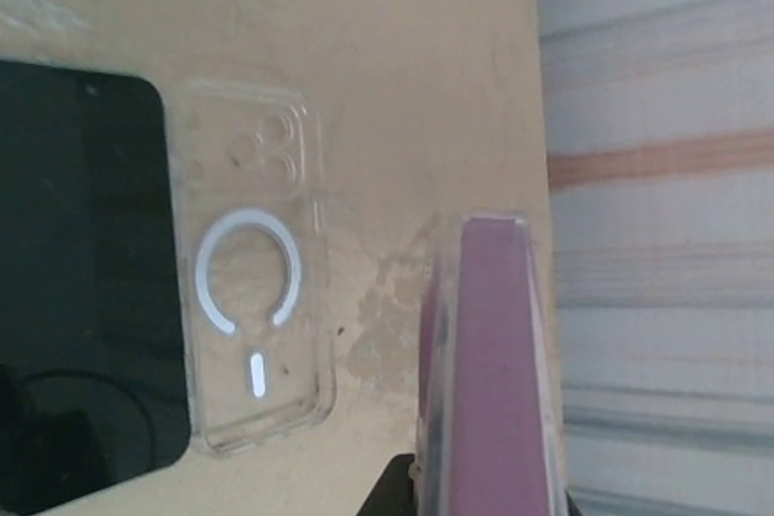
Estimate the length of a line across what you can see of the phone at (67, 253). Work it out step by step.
Real span ≈ 14.6 cm
Opposite edges: (51, 66), (88, 494)
Span in pixels = √((88 − 51)² + (494 − 66)²) = 430 px
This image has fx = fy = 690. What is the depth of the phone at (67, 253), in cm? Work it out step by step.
Depth = focal length × real span / span in pixels = 690 × 14.6 / 430 = 23.4 cm
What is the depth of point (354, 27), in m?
0.365
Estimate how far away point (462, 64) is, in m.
0.449
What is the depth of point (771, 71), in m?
0.513
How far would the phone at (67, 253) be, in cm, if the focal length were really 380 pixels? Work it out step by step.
Depth = focal length × real span / span in pixels = 380 × 14.6 / 430 = 12.9 cm
